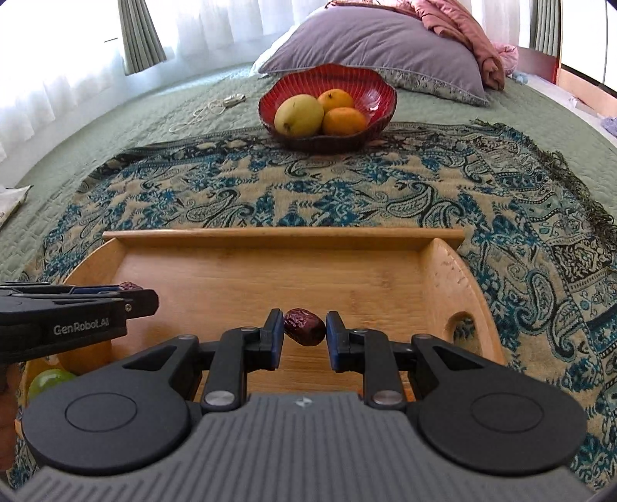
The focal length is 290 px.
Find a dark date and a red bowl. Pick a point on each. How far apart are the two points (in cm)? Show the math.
Dark date: at (305, 328), depth: about 13.2 cm
Red bowl: at (373, 96), depth: about 40.6 cm
Offset in the image plane: about 29.7 cm
Depth offset = 40.6 - 13.2 = 27.4 cm
Distance = sqrt(offset in the image plane^2 + depth offset^2) = sqrt(29.7^2 + 27.4^2) = 40.4 cm
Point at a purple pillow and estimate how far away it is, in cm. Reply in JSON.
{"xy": [388, 42], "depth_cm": 59.3}
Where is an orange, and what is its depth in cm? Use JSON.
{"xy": [339, 121], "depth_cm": 38.4}
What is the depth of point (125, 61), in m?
1.07
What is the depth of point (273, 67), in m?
0.77
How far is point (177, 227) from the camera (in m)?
0.30
